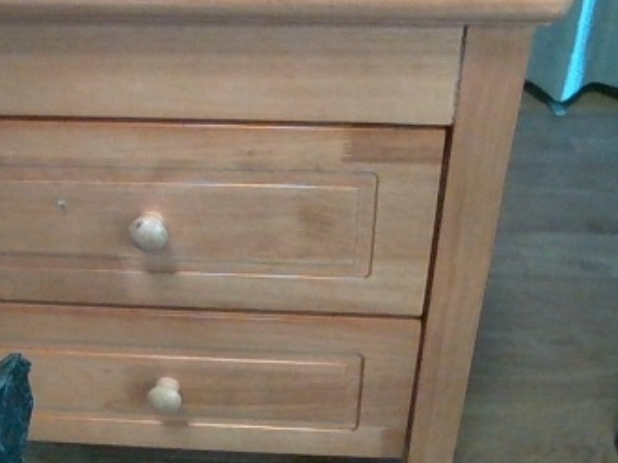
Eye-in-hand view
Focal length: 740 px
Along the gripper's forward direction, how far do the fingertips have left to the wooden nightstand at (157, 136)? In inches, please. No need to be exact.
Approximately 14 inches.
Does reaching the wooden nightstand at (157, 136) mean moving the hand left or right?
Left.
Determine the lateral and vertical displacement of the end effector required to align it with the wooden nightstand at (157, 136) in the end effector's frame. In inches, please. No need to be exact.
3 inches left, 5 inches down.
